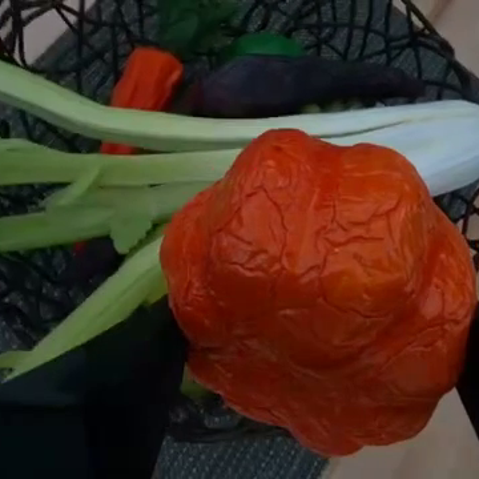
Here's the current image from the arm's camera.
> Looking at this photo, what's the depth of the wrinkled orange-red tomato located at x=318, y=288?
About 7.4 centimeters.
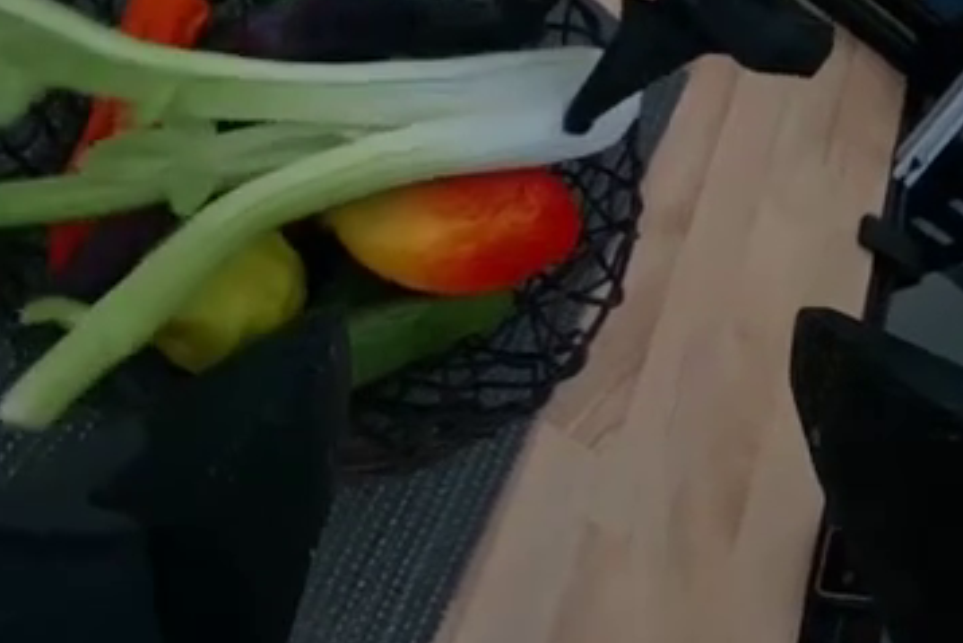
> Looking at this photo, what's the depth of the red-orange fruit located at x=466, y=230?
About 37.0 centimeters.
